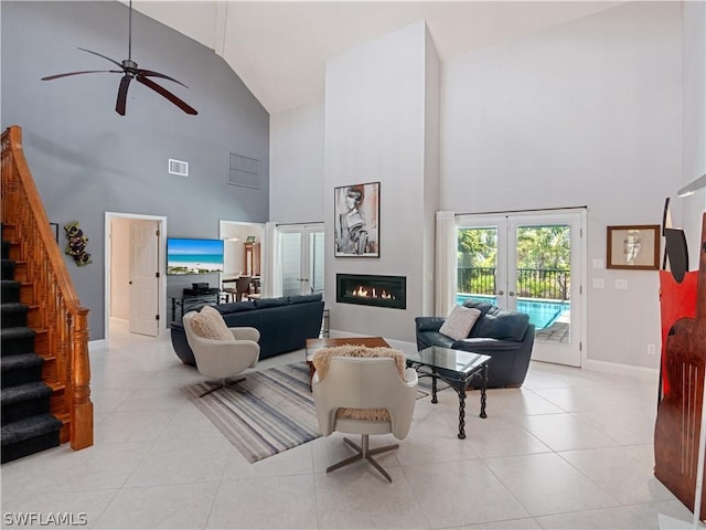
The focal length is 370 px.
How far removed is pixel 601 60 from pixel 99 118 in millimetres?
7477

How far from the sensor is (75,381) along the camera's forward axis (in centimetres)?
278

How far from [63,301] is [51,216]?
353cm

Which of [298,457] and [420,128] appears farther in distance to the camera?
[420,128]

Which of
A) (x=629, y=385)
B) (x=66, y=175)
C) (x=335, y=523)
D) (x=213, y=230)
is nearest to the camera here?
(x=335, y=523)

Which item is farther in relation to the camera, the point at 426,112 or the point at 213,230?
the point at 213,230

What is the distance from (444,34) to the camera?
226 inches

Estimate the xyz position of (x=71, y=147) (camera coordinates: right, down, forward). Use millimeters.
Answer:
(-4364, -1819, 5699)

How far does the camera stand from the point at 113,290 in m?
8.38

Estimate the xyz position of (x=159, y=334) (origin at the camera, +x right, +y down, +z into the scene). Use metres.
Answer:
(-3.59, 1.28, 6.83)

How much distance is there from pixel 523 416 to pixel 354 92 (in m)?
5.66

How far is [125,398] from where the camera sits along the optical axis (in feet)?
12.6

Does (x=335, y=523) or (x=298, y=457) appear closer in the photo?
(x=335, y=523)

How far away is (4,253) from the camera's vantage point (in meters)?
3.79

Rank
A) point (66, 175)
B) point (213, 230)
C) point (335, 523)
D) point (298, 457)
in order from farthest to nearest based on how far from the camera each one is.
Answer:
point (213, 230), point (66, 175), point (298, 457), point (335, 523)

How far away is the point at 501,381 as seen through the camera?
413cm

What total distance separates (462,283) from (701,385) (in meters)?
3.94

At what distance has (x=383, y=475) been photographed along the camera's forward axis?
2.48m

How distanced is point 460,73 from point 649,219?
3.49 metres

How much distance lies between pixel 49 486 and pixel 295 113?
7.64 meters

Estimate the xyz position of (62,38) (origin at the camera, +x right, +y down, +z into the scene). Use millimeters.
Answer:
(-4439, -3462, 5621)

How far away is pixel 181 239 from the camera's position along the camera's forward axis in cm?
707

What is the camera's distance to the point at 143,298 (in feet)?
23.1
